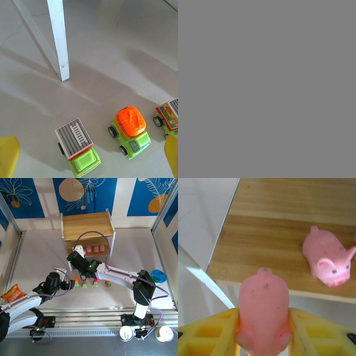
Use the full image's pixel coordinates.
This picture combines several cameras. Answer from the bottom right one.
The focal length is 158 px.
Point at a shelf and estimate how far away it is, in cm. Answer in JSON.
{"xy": [295, 240], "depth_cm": 15.8}
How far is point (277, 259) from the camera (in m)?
0.149
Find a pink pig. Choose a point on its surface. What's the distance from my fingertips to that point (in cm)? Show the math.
Where the fingertips would meet: at (264, 316), depth ≈ 9.4 cm
Pink pig: at (263, 304), depth ≈ 7.7 cm
Ahead = object depth - fingertip depth = 7.7 - 9.4 = -1.7 cm
Right of the fingertips ≈ -0.1 cm
Down from the fingertips ≈ -1.2 cm
Straight-line distance = sqrt(ahead^2 + right^2 + down^2) = sqrt((-1.7)^2 + (-0.1)^2 + (-1.2)^2) = 2.1 cm
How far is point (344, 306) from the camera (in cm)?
27.9
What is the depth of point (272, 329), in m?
0.075
